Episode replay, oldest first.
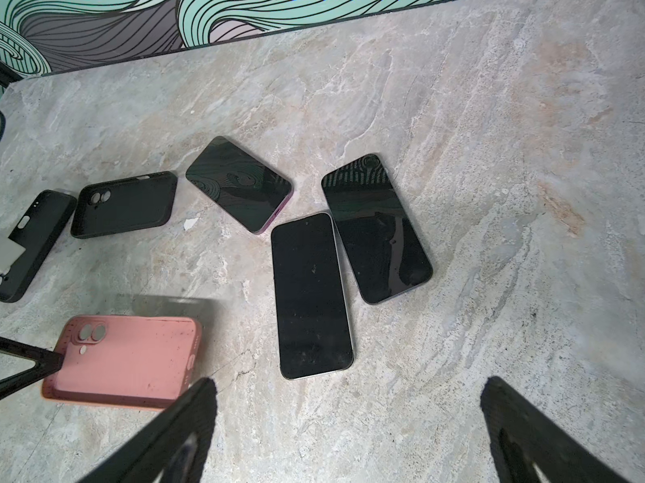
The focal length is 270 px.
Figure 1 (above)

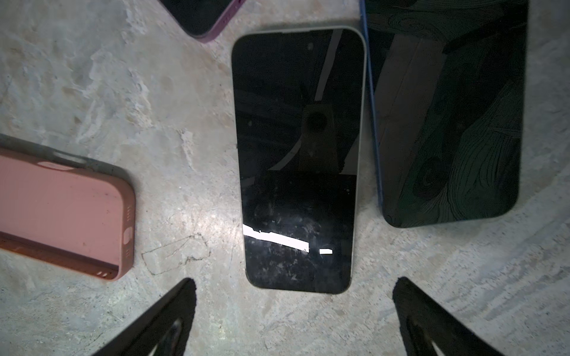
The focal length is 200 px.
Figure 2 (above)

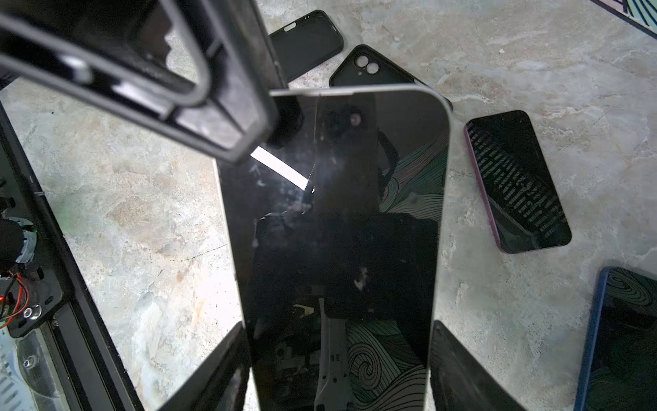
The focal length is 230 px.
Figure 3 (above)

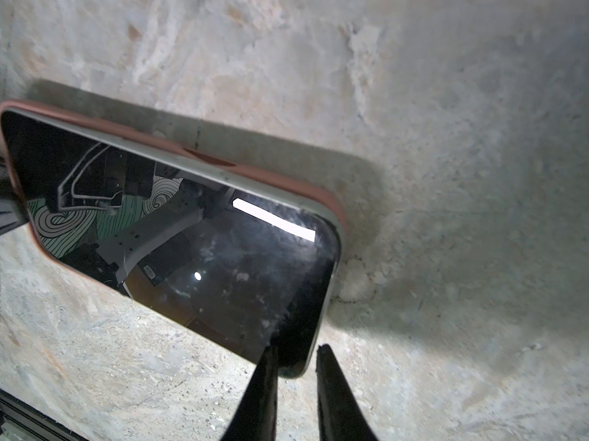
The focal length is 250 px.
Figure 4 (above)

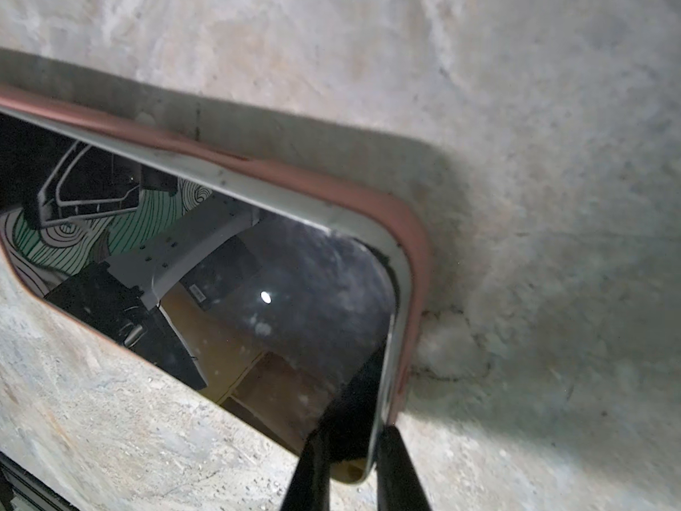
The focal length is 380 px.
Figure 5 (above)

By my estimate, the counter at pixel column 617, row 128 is 2.2 inches from the camera.
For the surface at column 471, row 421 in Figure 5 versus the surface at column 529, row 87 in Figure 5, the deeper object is the surface at column 471, row 421 in Figure 5.
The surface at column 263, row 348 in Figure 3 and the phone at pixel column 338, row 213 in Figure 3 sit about 2.2 inches from each other.
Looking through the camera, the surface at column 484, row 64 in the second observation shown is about 3.8 inches away.
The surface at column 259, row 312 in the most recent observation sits 3.5 inches from the camera.
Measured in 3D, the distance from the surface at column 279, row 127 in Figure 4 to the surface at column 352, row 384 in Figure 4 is 4.3 inches.
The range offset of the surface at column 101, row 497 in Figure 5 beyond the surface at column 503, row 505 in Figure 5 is 5.9 inches.
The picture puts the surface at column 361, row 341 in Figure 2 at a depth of 5.8 inches.
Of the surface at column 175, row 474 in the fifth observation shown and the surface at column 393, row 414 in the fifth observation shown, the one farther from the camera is the surface at column 175, row 474 in the fifth observation shown.
